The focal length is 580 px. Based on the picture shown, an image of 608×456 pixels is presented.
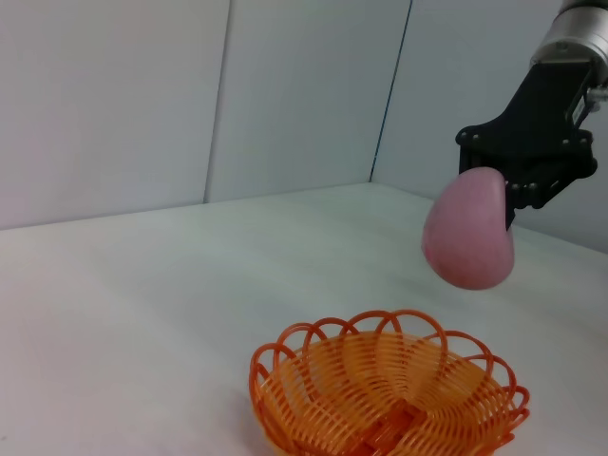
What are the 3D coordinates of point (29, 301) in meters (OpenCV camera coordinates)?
(-0.181, 0.048, 0.395)

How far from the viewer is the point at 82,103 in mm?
515

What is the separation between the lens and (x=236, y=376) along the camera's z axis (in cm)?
35.1

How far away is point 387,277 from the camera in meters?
0.549

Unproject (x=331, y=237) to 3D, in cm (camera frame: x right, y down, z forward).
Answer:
(3.7, 0.8, 63.7)

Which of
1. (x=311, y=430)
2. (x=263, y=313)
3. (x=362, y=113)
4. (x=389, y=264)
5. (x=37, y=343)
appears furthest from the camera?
(x=362, y=113)

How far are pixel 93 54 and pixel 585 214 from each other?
0.641m

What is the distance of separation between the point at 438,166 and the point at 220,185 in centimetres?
36.4

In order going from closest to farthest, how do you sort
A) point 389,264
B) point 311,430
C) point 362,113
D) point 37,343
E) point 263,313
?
point 311,430 < point 37,343 < point 263,313 < point 389,264 < point 362,113

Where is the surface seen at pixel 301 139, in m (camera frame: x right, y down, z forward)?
(0.005, -0.121, 0.765)

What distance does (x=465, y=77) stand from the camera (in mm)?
831

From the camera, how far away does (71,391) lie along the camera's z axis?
0.312m

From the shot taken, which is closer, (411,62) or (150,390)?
(150,390)

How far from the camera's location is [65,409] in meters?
0.297

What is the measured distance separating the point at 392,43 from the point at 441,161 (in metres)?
0.187

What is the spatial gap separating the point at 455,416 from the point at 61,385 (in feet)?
0.716

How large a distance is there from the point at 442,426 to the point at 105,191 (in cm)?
39.1

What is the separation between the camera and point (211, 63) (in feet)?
1.982

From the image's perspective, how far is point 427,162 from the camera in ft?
2.911

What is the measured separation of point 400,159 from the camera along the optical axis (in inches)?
35.86

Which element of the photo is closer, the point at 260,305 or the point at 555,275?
the point at 260,305

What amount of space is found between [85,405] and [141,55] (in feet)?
1.144

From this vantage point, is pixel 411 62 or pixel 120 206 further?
pixel 411 62
